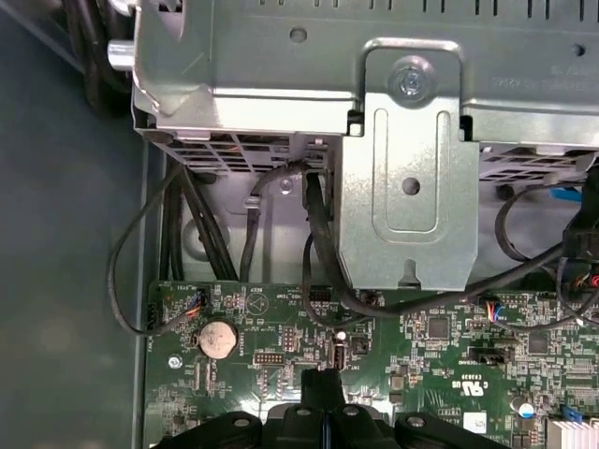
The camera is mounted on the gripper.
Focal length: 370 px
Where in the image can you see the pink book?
There isn't a pink book in this view.
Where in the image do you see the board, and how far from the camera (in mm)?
(441, 359), 209 mm
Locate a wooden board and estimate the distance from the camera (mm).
The camera can't see the wooden board from here.
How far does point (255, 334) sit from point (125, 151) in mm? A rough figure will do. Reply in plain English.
Straight line: 117 mm.
